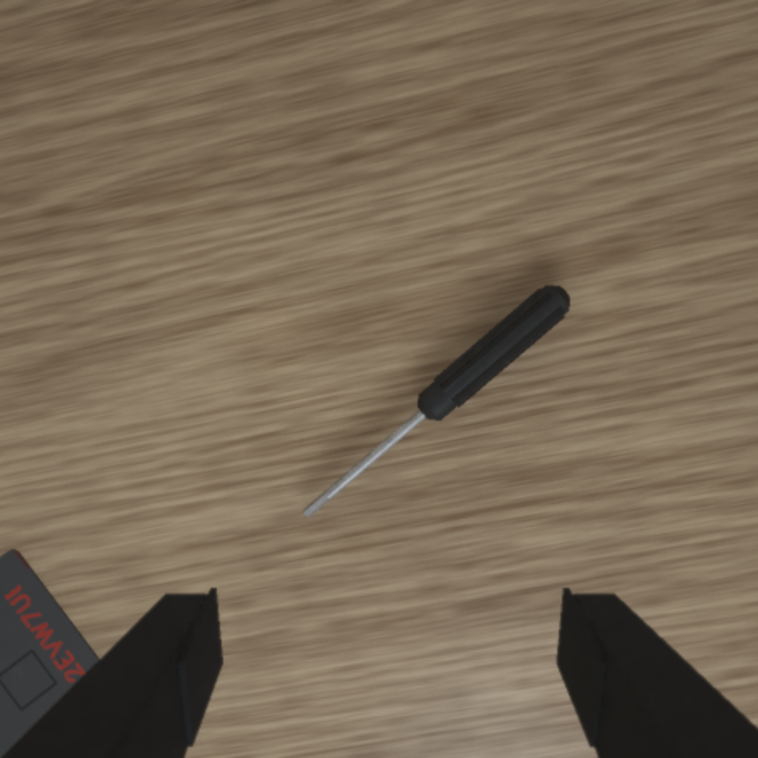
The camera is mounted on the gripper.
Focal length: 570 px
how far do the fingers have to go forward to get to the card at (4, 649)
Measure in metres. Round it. 0.09 metres
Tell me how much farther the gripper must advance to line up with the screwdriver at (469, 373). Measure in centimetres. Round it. 10 centimetres
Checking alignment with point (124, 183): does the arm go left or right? left
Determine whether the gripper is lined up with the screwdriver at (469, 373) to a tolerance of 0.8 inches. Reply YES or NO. NO
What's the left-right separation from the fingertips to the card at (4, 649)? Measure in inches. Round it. left 5 inches
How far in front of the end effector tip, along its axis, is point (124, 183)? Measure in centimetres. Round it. 13 centimetres
